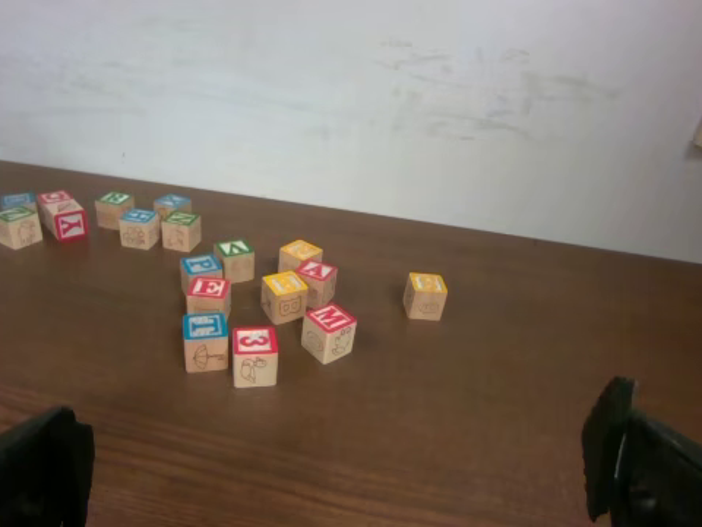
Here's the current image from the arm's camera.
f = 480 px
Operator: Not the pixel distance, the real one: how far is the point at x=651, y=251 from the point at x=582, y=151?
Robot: 16.9 cm.
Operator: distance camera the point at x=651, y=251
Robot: 62.6 cm.
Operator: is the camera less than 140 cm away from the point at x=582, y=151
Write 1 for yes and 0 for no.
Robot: 1
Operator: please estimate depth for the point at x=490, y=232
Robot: 62.9 cm.
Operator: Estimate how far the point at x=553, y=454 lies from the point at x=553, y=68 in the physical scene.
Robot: 40.3 cm.
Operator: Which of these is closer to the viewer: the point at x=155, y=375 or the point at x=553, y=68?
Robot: The point at x=155, y=375.
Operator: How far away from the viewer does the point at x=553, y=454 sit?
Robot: 32.4 cm.
